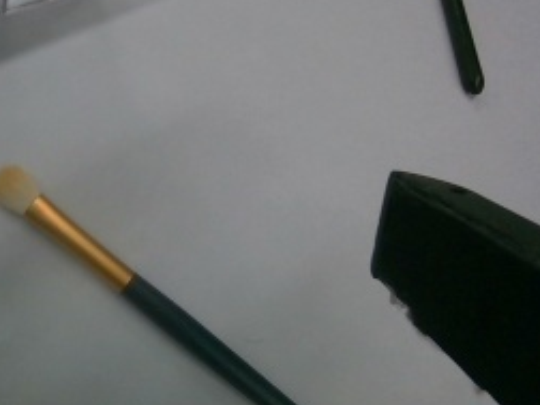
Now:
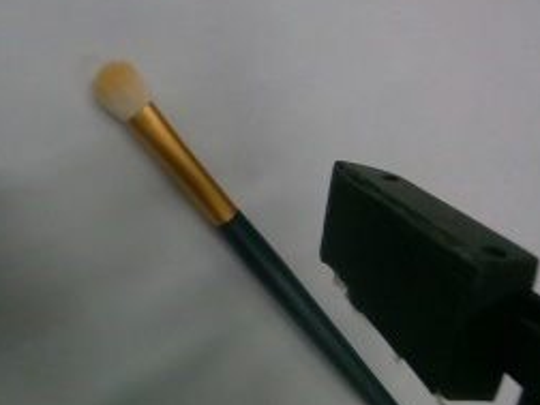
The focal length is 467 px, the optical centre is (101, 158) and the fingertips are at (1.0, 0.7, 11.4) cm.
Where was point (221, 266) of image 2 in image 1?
[132, 330]
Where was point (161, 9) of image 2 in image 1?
[42, 121]
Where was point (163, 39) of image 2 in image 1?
[48, 144]
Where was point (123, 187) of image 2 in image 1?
[24, 271]
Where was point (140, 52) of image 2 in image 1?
[29, 160]
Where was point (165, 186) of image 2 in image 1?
[66, 266]
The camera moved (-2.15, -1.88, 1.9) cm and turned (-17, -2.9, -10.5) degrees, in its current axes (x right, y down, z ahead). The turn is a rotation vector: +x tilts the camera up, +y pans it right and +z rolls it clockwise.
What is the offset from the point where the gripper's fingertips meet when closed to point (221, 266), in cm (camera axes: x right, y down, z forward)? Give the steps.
Same point in image 1: (132, 330)
Lens distortion: small
Without the rotation = (132, 330) rotated by (17, 2.9, 10.5) degrees = (135, 190)
Parallax in x = 135 - 221 = -86 px
Pixels from centre = 135 - 101 = 34 px
Depth = (focal length × move right - pixels from centre × move ahead) / parallax = (467 × (-2.15) - 34 × 1.9) / (-86) = (-1004.05 - 64.6) / (-86) = -1068.65 / (-86) = 12.4 cm
Right of the camera = (x - centre x) × depth / focal length = (221 - 101) × 12.4 / 467 = 3.2 cm
Down from the camera = (y - centre y) × depth / focal length = (266 - 158) × 12.4 / 467 = 2.9 cm
Offset = (right, down, depth) - fingertips = (3.2, 2.9, 12.4) - (1.0, 0.7, 11.4) = (2.2, 2.2, 1.0) cm
If I closed now, would that point be between the fingertips? no
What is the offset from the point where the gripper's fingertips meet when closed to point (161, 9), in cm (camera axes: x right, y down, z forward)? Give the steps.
Same point in image 1: (42, 121)
Lens distortion: small
Without the rotation = (42, 121) rotated by (17, 2.9, 10.5) degrees = (84, -34)
Parallax in x = 84 - 161 = -77 px
Pixels from centre = 84 - 101 = -17 px
Depth = (focal length × move right - pixels from centre × move ahead) / parallax = (467 × (-2.15) - (-17) × 1.9) / (-77) = (-1004.05 - (-32.3)) / (-77) = -971.75 / (-77) = 12.6 cm
Right of the camera = (x - centre x) × depth / focal length = (161 - 101) × 12.6 / 467 = 1.6 cm
Down from the camera = (y - centre y) × depth / focal length = (9 - 158) × 12.6 / 467 = -4.0 cm
Offset = (right, down, depth) - fingertips = (1.6, -4.0, 12.6) - (1.0, 0.7, 11.4) = (0.6, -4.7, 1.2) cm
If I closed now, would that point be between the fingertips? no
